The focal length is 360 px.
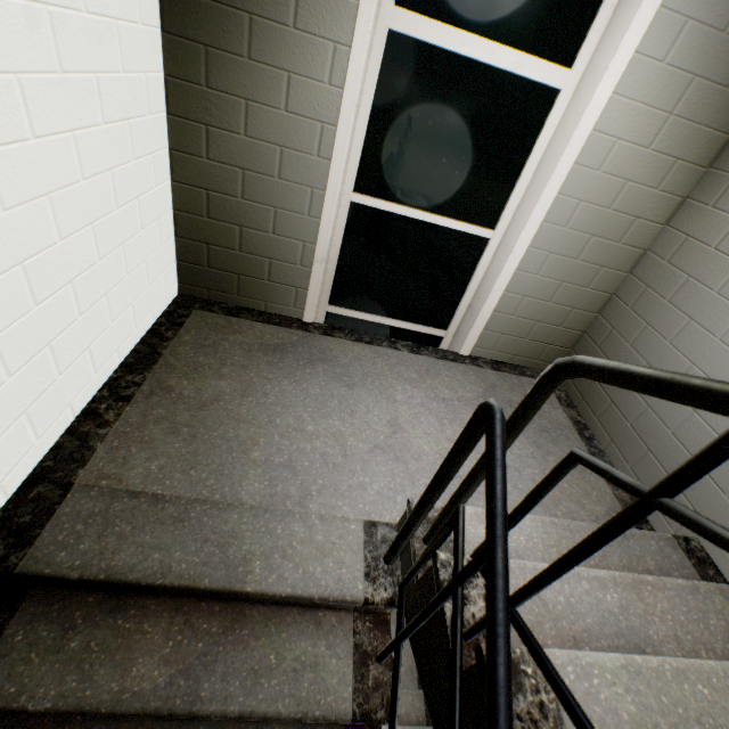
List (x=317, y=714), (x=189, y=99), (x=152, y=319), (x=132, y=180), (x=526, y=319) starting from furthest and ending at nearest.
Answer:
(x=526, y=319) → (x=152, y=319) → (x=189, y=99) → (x=132, y=180) → (x=317, y=714)

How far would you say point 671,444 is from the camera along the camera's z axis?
2.01 m

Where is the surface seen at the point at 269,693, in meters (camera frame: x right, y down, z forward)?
(-0.32, 1.12, 1.24)

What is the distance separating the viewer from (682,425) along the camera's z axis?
1.97m

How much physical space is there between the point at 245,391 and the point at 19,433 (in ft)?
3.03

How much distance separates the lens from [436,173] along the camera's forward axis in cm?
229

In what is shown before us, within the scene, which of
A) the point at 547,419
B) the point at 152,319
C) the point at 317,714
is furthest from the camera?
the point at 547,419

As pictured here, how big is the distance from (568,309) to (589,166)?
3.16ft

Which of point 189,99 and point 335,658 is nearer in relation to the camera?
point 335,658

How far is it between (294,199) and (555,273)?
5.92ft

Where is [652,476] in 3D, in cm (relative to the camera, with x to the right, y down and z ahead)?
(164, 64, 208)

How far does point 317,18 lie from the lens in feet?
5.59

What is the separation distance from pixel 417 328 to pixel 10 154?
7.99ft

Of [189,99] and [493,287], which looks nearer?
[189,99]

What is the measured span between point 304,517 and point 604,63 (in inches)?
104

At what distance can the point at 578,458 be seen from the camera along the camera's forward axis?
29.9 inches

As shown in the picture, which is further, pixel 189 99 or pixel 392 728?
pixel 189 99

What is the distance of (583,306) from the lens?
2.68 m

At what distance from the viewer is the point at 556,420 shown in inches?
101

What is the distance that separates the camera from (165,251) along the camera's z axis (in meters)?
2.25

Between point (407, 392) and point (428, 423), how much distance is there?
0.88ft

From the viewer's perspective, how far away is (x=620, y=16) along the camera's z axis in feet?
5.81

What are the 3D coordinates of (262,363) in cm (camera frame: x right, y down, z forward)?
(-63, 0, 224)
